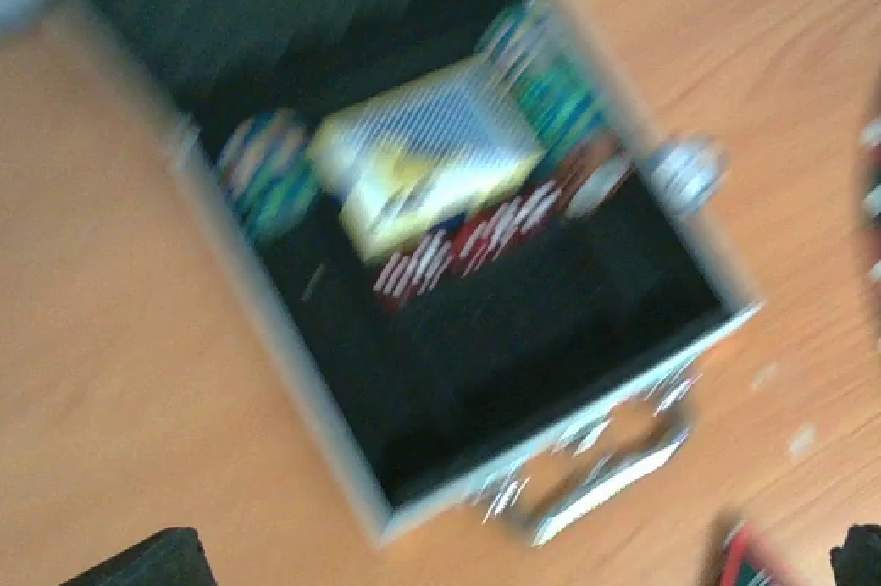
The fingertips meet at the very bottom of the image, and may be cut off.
Query: What's the hand-relative offset to the case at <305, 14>?
1: right: 0.094 m, down: 0.075 m, forward: 0.246 m
2: left: 0.094 m, down: 0.075 m, forward: 0.246 m
3: right: 0.094 m, up: 0.075 m, forward: 0.246 m
4: left: 0.094 m, up: 0.075 m, forward: 0.246 m
Result: 4
Query: please estimate depth for the handle at <619, 471>
1: 0.042 m
2: 0.323 m
3: 0.083 m
4: 0.163 m
Result: 2
Query: Is the handle at <619, 471> further left than the gripper is?
1: Yes
2: No
Result: 2
